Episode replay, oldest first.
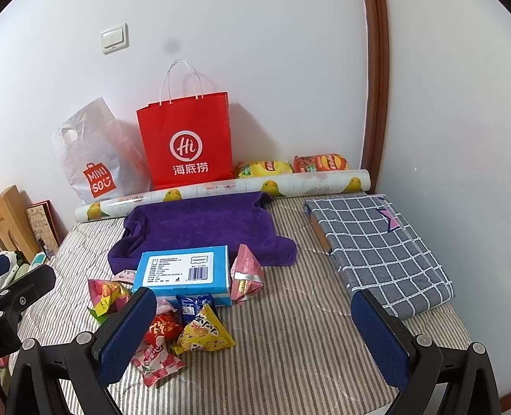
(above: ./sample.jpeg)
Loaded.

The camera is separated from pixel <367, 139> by 0.71 metres.
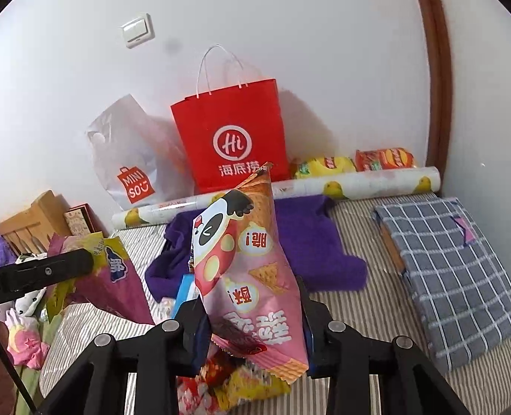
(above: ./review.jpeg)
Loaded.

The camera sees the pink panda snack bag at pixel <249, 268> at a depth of 0.09 metres.
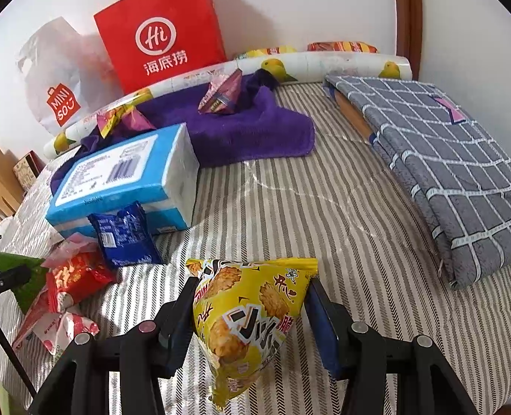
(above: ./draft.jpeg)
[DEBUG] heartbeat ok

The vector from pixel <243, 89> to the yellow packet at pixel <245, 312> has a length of 0.32 metres.
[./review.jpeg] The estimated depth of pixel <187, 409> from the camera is 0.19 metres.
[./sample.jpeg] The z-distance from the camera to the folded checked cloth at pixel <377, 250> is 0.41 metres.
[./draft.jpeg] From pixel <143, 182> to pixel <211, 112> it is 0.20 metres.
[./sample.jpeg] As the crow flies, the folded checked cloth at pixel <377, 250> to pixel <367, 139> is 0.47 metres.
